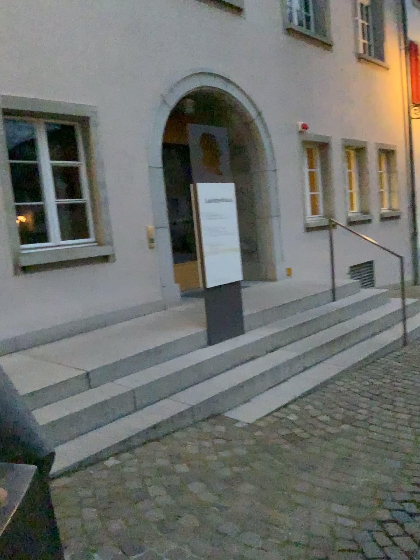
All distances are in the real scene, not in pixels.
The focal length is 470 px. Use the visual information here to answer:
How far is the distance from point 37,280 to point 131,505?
8.73 feet

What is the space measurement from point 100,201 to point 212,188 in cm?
133

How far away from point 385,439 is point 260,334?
1610 mm

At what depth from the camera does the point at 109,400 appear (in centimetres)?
330

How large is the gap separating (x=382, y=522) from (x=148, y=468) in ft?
4.18

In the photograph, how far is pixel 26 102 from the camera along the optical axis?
4320mm

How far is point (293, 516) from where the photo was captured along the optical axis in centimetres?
227

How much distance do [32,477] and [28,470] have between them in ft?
0.06

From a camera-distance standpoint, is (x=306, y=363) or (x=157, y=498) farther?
(x=306, y=363)

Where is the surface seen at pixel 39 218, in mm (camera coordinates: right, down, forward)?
(-1667, -541, 4578)

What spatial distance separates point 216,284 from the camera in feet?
14.2

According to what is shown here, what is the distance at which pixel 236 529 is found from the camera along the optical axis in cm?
217

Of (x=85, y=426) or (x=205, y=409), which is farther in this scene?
(x=205, y=409)

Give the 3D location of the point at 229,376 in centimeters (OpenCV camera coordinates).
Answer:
(17, 86, 390)

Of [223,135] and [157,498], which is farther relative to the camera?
[223,135]

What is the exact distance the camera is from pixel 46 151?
4641mm

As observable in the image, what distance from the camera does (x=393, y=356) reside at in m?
4.71

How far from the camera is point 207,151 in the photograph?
4285 mm

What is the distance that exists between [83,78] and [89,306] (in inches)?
90.9

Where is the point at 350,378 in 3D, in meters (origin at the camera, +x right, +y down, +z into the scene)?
(1.27, 0.95, 4.21)

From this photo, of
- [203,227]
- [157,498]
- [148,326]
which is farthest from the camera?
[148,326]

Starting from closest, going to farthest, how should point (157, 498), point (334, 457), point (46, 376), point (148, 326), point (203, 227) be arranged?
point (157, 498) → point (334, 457) → point (46, 376) → point (203, 227) → point (148, 326)

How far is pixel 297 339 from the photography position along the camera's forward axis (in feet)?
16.0
